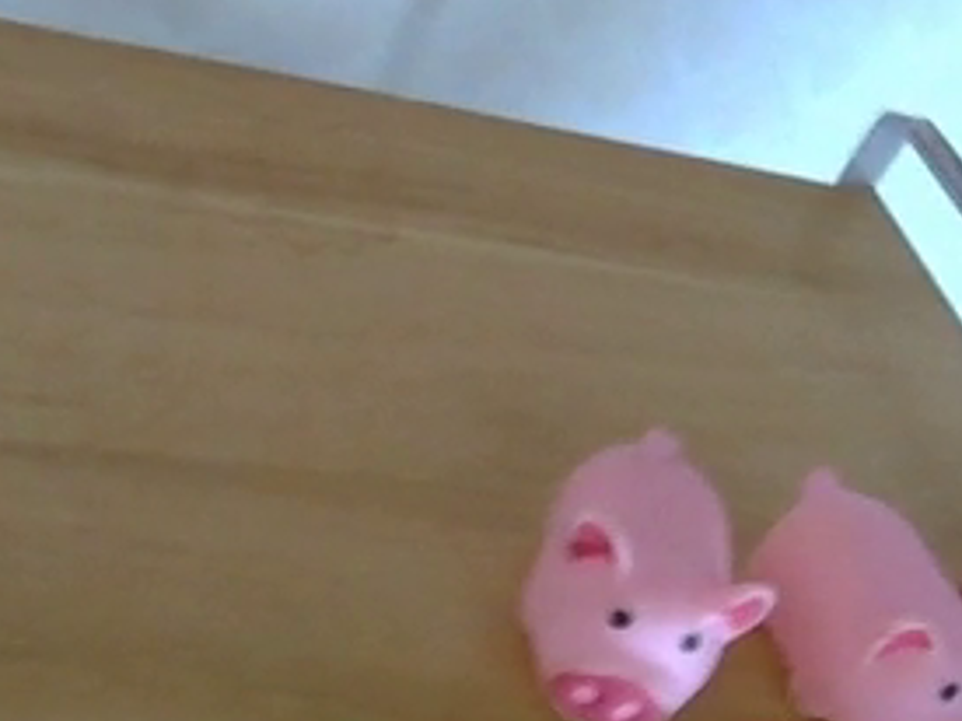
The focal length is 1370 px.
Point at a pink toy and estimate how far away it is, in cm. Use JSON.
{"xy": [634, 607], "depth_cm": 20.1}
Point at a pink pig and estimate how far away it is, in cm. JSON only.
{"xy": [893, 659], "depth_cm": 21.1}
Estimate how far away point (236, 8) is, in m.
0.547
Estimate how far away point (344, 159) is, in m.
0.303
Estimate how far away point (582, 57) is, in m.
0.585
